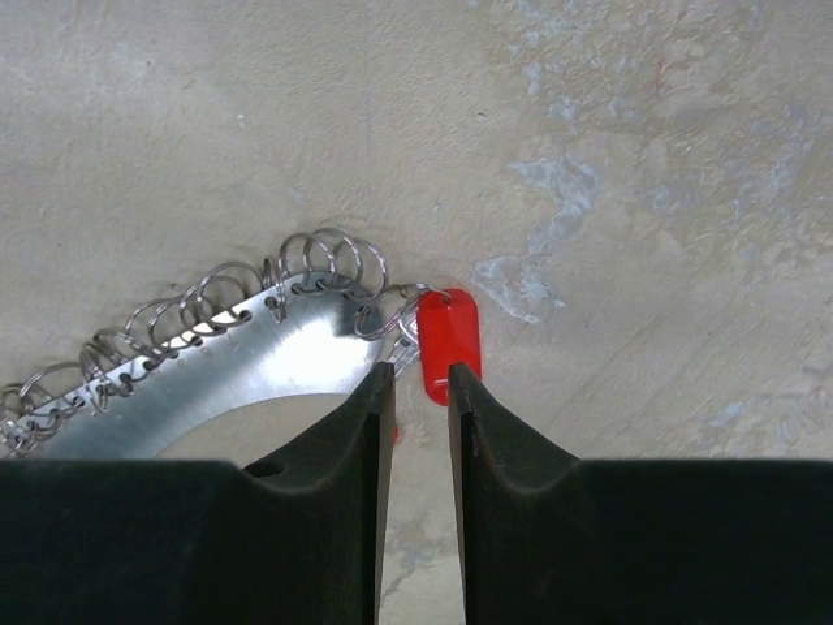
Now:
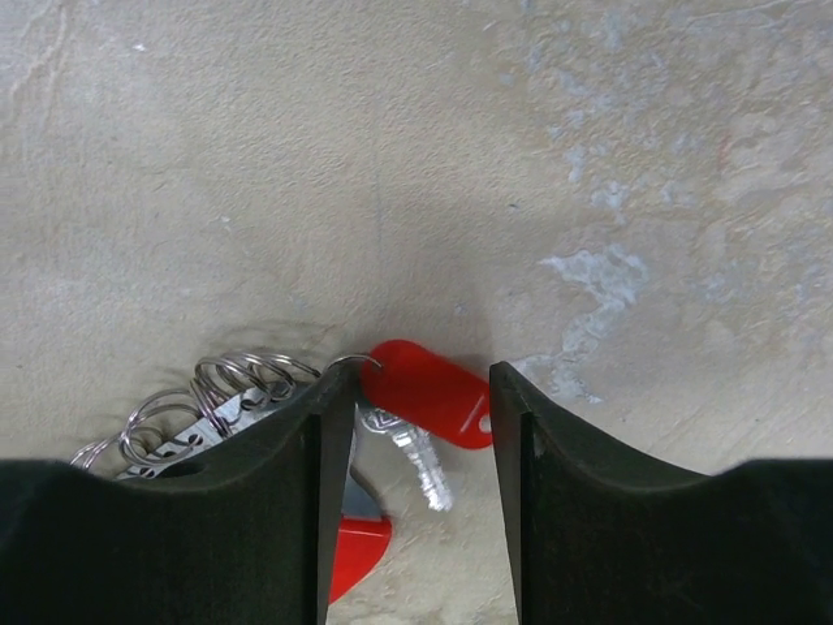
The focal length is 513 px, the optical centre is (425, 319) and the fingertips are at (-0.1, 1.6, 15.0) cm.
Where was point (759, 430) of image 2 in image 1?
[712, 344]
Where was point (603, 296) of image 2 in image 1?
[562, 201]
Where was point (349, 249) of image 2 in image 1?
[343, 148]
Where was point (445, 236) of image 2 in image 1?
[424, 139]
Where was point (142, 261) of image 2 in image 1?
[169, 151]
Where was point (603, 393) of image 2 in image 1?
[566, 298]
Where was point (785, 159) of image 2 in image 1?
[714, 82]
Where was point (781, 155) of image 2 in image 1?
[710, 78]
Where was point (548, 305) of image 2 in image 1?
[514, 208]
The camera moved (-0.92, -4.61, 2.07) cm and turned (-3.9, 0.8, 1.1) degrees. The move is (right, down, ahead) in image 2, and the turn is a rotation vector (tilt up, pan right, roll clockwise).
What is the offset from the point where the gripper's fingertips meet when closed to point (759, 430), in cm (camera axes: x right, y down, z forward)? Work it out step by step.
Match in image 1: (712, 344)
Lens distortion: small
Corrected for the turn = (712, 344) rotated by (3.9, -0.8, -1.1) degrees = (703, 304)
Shift in y = 304 - 430 = -126 px
Pixels from centre = 304 - 319 = -15 px
Depth = (focal length · move down - pixels from centre · move ahead) / shift = (513 · (-4.61) - (-15) · 2.07) / (-126) = (-2364.93 - (-31.05)) / (-126) = -2333.88 / (-126) = 18.5 cm
Right of the camera ≈ 12.2 cm
Down from the camera ≈ 4.1 cm
From the fingertips = (right, down, depth) - fingertips = (12.2, 4.1, 18.5) - (-0.1, 1.6, 15.0) = (12.3, 2.5, 3.5) cm
Is that point where the fingertips would close? no
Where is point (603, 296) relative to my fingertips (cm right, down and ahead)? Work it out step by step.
Match in image 1: (562, 201)
Lens distortion: small
Corrected for the turn = (562, 201) rotated by (3.9, -0.8, -1.1) degrees = (554, 161)
Shift in y = 161 - 296 = -135 px
Pixels from centre = 161 - 319 = -158 px
Depth = (focal length · move down - pixels from centre · move ahead) / shift = (513 · (-4.61) - (-158) · 2.07) / (-135) = (-2364.93 - (-327.06)) / (-135) = -2037.87 / (-135) = 15.1 cm
Right of the camera = (x - centre x) · depth / focal length = (603 - 425) · 15.1 / 513 = 5.2 cm
Down from the camera = (y - centre y) · depth / focal length = (296 - 319) · 15.1 / 513 = -0.7 cm
From the fingertips = (right, down, depth) - fingertips = (5.2, -0.7, 15.1) - (-0.1, 1.6, 15.0) = (5.3, -2.3, 0.1) cm
Is that point where the fingertips would close? no
